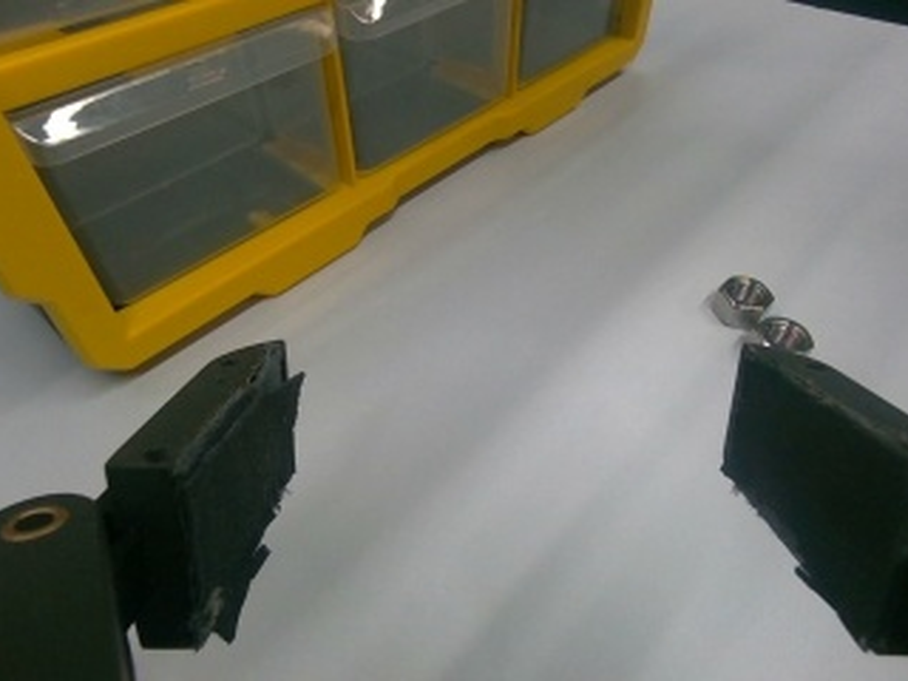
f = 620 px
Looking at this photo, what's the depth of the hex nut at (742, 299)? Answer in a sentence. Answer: Looking through the camera, the hex nut at (742, 299) is about 26.5 centimeters away.
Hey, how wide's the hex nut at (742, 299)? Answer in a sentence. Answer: To grasp the hex nut at (742, 299), the gripper must open about 2.4 centimeters.
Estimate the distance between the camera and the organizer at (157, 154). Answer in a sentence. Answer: The range from the camera to the organizer at (157, 154) is 21.5 centimeters.
